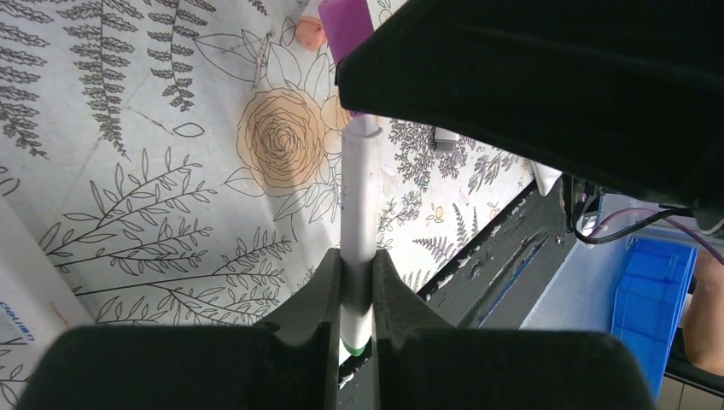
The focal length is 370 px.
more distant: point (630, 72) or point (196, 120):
point (196, 120)
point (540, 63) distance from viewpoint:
7.6cm
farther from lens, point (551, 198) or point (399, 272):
point (551, 198)
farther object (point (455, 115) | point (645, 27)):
point (455, 115)
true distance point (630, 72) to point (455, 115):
3.5cm
